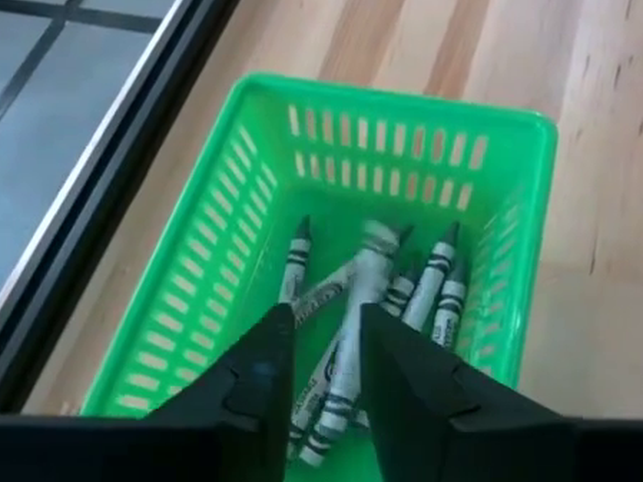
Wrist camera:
Input: At what distance from the camera does pixel (630, 295) appear?
[a] 0.18m
[b] 0.33m
Output: a
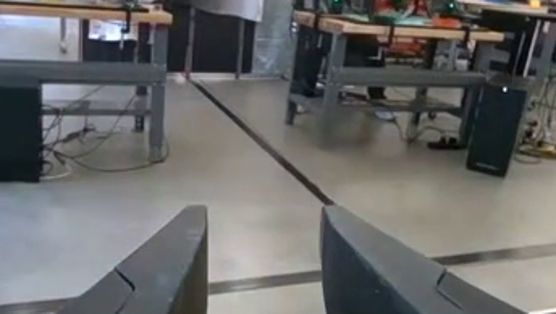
Input: At what distance from the camera does pixel (309, 149) appear?
[a] 2.02m
[b] 1.14m
[c] 3.57m
[d] 6.32m
Output: c
